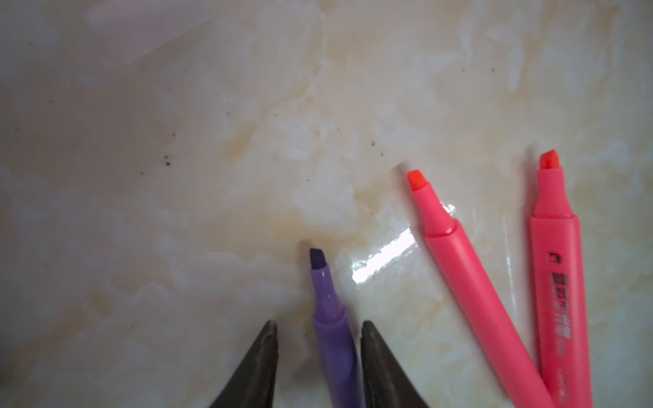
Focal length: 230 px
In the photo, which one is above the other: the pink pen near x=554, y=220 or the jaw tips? The pink pen near x=554, y=220 appears above the jaw tips in the photo.
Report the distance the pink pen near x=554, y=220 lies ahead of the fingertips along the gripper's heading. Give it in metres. Approx. 0.020 metres.
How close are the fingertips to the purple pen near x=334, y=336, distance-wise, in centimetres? The gap is 1.0 centimetres.
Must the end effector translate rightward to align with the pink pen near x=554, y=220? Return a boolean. true
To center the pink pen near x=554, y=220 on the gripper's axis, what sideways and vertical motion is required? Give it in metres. Shift 0.099 metres right and 0.039 metres up.
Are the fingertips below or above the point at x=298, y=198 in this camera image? The fingertips appear below the point at x=298, y=198 in the camera image.
